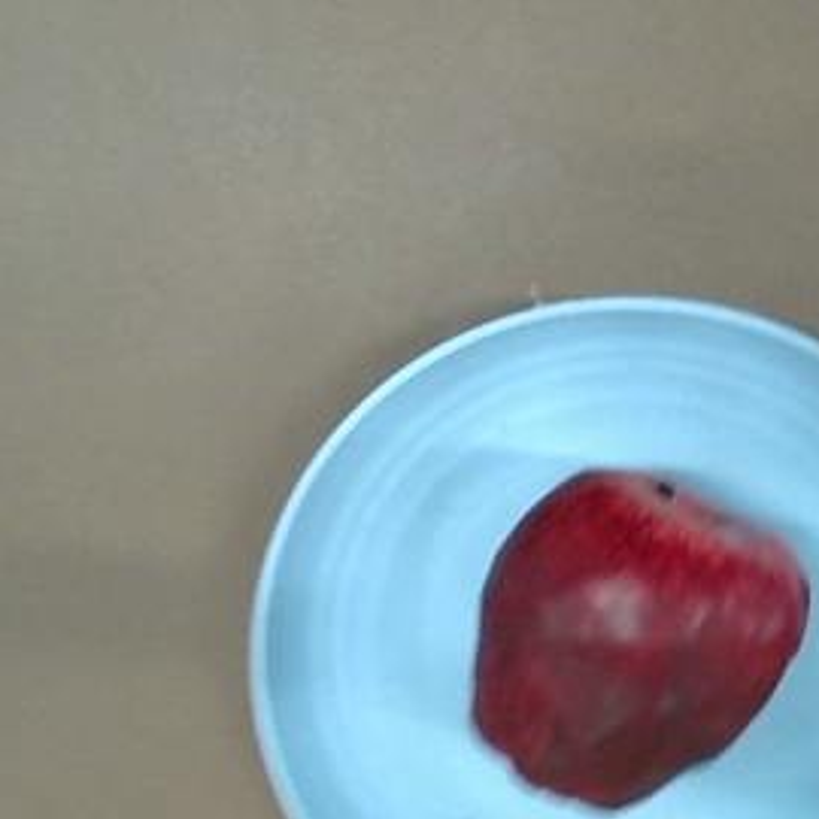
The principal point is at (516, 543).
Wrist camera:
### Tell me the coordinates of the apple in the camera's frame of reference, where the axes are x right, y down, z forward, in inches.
(1.1, 0.6, 9.9)

